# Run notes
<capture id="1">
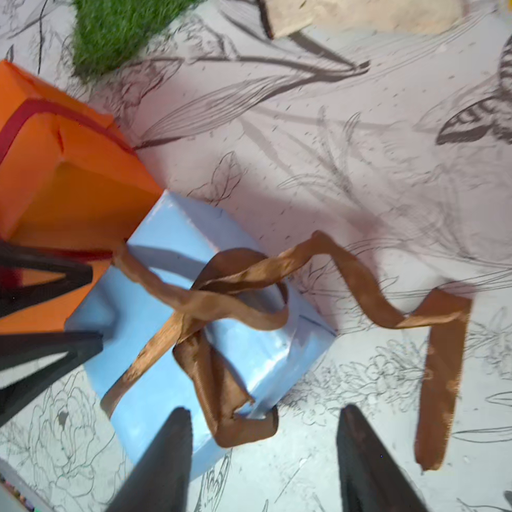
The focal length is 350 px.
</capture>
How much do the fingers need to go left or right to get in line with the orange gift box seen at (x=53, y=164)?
5.8 in left

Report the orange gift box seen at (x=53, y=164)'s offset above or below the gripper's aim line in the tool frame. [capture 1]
0.6 in up

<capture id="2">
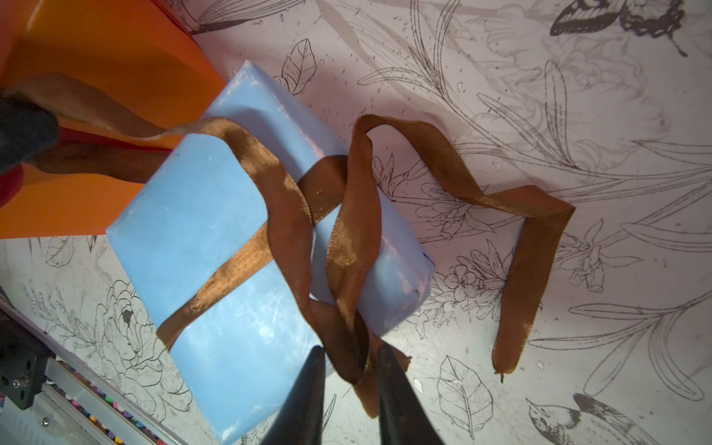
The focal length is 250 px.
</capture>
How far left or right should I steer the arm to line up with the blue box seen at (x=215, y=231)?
2.6 in left

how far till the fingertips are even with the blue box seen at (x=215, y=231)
approx. 1.7 in

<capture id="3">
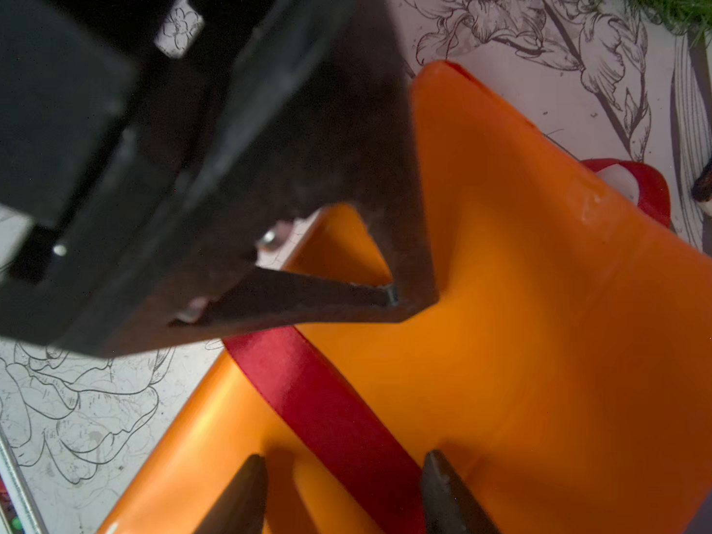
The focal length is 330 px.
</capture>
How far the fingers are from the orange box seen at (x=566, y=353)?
approx. 2.8 in

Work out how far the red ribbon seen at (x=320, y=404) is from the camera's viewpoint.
approx. 3.7 in

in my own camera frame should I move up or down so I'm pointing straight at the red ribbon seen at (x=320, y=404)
up

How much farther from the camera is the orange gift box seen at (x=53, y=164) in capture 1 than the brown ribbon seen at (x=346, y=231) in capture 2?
5.8 in

